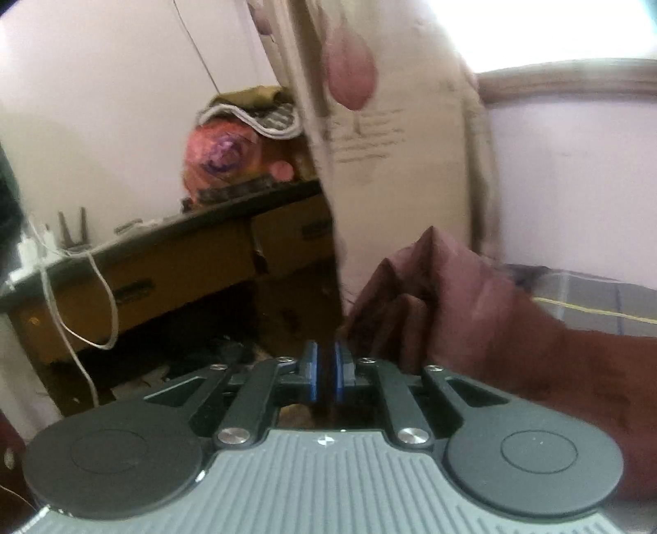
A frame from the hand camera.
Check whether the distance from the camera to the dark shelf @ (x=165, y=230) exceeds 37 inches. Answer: no
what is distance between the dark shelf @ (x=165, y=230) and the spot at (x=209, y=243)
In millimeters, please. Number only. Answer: 94
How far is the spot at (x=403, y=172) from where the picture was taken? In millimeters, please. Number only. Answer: 422
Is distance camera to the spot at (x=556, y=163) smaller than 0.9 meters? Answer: yes
